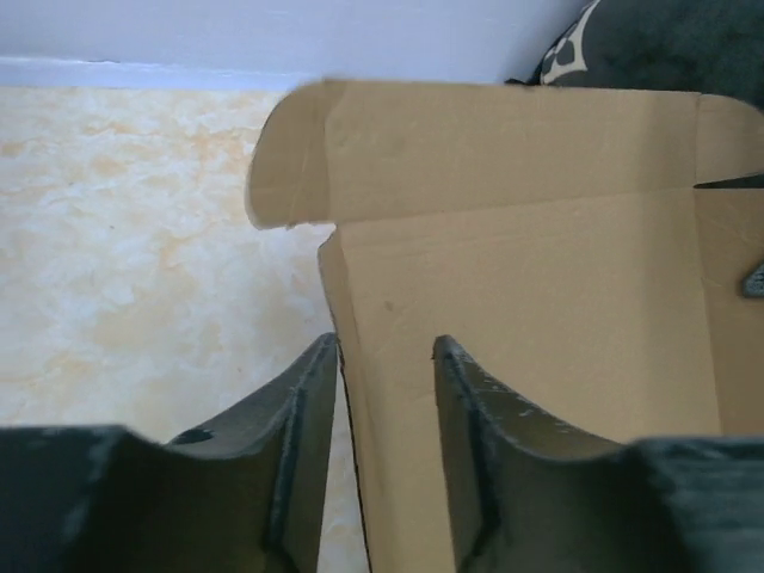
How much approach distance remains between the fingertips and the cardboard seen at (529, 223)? Roughly 4.1 in.
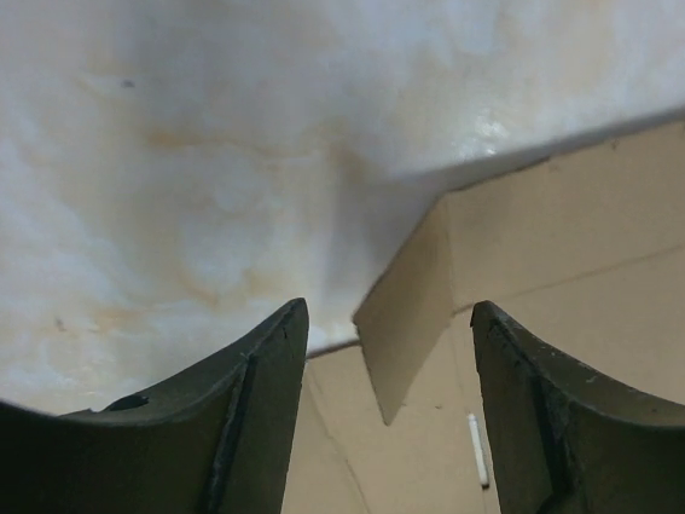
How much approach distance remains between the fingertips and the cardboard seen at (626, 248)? Roughly 1.9 in.
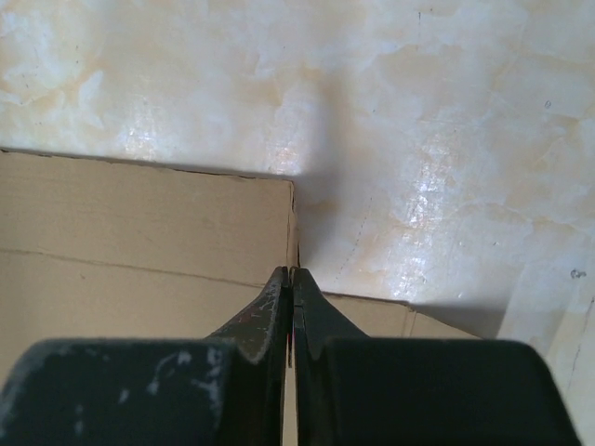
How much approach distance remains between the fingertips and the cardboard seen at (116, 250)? Roughly 1.5 in.
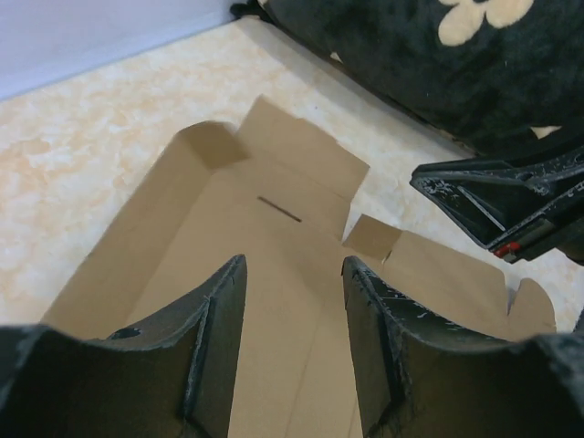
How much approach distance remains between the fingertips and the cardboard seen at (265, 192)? Roughly 9.2 in.
